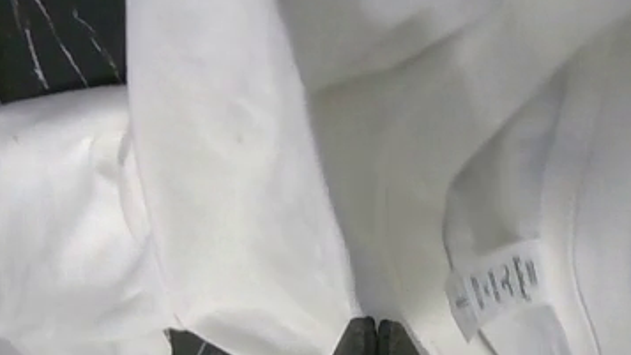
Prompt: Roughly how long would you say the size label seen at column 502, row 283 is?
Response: around 1.2 inches

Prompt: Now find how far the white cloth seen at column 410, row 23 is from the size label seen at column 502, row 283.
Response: around 3.2 inches

